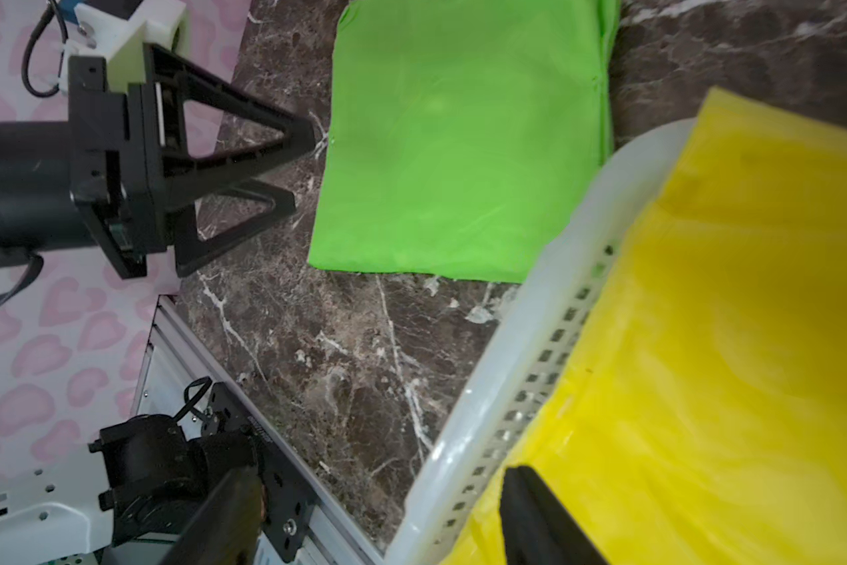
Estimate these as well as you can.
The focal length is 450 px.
In the photo, the low white perforated basket near (513, 379) is found to the right of the gripper.
The approach depth from the fingertips to the low white perforated basket near (513, 379) is about 87 millimetres.
